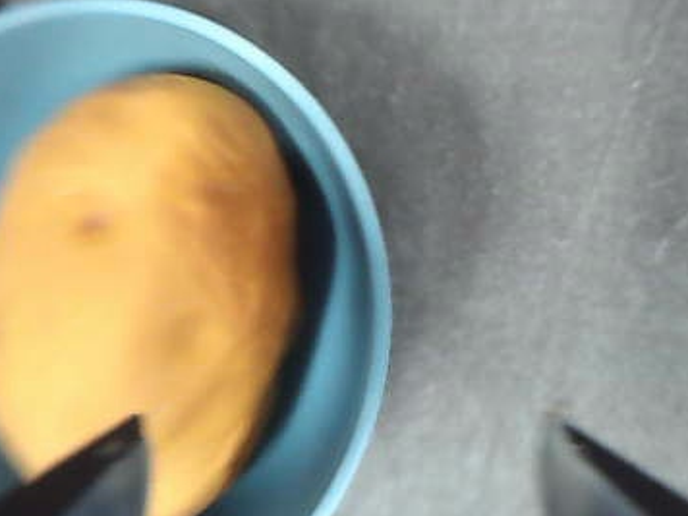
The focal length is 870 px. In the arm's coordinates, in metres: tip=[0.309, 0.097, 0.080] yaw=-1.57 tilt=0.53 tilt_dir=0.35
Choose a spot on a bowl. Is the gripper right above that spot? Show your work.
Bowl: pixel (370, 294)
Spot straight below the gripper: (369, 428)
Offset right in the image ≈ -0.001 m
Offset up in the image ≈ 0.025 m
Image right, in the arm's axes = (cos(yaw), sin(yaw)) = (cos(-1.57), sin(-1.57)) = (0.001, -1.000)
Image up, in the arm's axes = (-sin(yaw), cos(yaw)) = (1.000, 0.001)
Move = offset right × image right + offset up × image up = -0.001 × (0.001, -1.000) + 0.025 × (1.000, 0.001) = (0.025, 0.001) m
Goal = tip + move = (0.309, 0.097) + (0.025, 0.001) = (0.334, 0.098) m
Length of the move = √(0.025² + 0.001²) = 0.025 m
Lined up (within 0.02 m)? 0.025 ≥ 0.02, so no
